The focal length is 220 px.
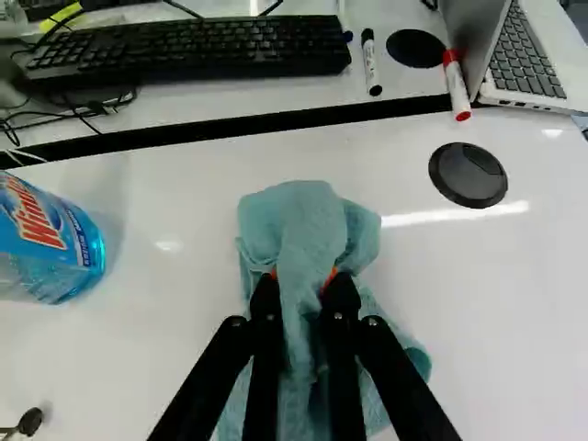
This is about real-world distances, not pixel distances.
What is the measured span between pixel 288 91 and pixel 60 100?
0.30 m

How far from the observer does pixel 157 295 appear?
8.38 inches

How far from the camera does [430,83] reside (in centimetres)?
30.1

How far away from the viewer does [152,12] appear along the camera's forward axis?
36.1cm

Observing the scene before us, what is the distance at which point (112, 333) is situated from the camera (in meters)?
0.20

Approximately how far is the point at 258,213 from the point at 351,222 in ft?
0.23

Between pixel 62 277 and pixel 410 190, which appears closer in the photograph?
pixel 62 277

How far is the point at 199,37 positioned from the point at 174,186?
215 mm

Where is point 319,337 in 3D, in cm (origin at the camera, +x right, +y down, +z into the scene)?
(0.9, 5.8, 11.6)

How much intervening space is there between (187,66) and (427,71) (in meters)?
0.33

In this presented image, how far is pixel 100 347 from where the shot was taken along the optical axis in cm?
19.7

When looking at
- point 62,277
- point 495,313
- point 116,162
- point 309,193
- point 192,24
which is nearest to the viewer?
point 309,193

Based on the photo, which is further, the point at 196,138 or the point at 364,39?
the point at 364,39

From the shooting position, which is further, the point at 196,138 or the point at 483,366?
the point at 196,138

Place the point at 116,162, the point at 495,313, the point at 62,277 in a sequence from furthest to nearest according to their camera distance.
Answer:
1. the point at 116,162
2. the point at 495,313
3. the point at 62,277

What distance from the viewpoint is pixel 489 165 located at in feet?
0.84

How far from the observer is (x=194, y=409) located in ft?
0.28

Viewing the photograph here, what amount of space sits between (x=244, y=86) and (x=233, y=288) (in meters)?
0.27

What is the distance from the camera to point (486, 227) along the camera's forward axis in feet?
0.77

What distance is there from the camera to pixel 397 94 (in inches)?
11.57

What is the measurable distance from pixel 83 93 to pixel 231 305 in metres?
0.35

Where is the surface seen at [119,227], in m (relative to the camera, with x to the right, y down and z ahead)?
(-0.197, -0.002, 0.237)

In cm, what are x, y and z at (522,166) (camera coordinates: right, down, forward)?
(26.8, -7.6, 25.9)
